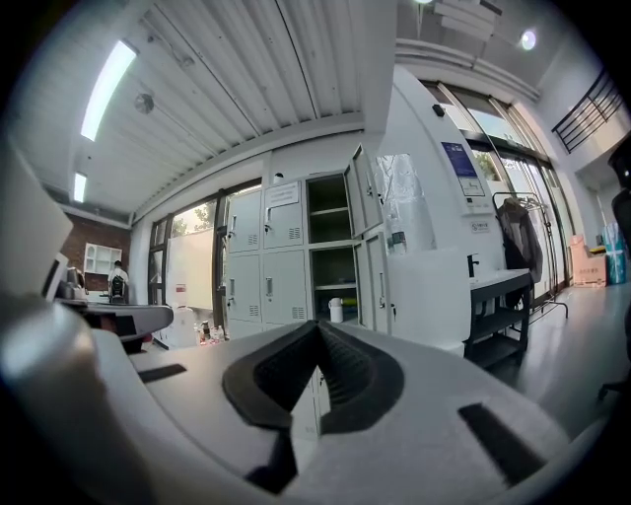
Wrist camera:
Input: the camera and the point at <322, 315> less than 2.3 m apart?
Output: yes
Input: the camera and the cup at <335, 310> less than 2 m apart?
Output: yes
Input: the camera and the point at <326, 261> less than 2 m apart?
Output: yes
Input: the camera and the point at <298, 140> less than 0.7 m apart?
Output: no
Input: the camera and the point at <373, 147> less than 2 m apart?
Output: yes
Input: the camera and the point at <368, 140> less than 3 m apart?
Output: yes
